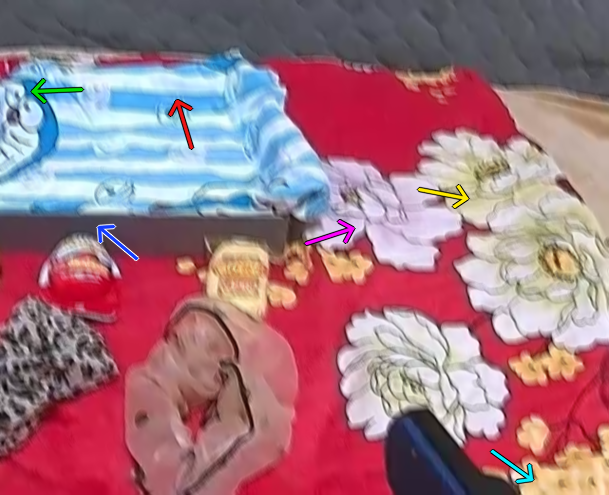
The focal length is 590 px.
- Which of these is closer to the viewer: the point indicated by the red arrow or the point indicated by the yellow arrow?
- The point indicated by the yellow arrow, by the look of it.
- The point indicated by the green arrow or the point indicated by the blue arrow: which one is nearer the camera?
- That's the point indicated by the blue arrow.
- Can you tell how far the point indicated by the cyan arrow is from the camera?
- Looks like 287 mm.
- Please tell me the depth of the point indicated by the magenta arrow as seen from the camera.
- 447 mm or so.
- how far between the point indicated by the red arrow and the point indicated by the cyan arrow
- Estimated: 481 mm.
